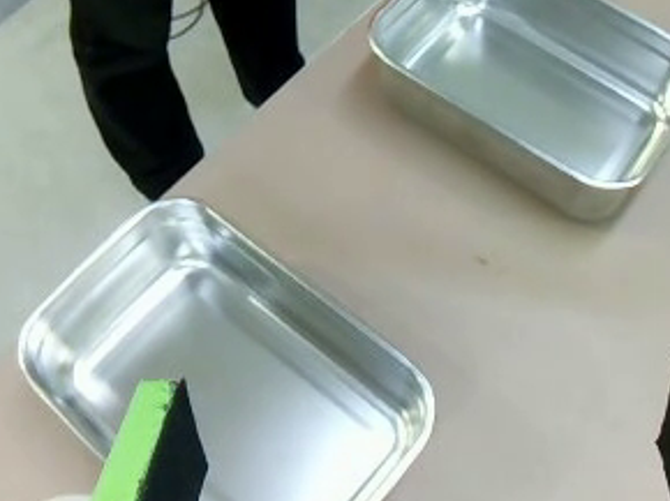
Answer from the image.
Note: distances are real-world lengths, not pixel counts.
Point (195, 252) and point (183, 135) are 92.5 cm apart.
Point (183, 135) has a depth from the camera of 134.5 cm.
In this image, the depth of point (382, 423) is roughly 42.8 cm.
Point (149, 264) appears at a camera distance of 44.4 cm.
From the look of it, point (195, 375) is 44.2 cm from the camera.
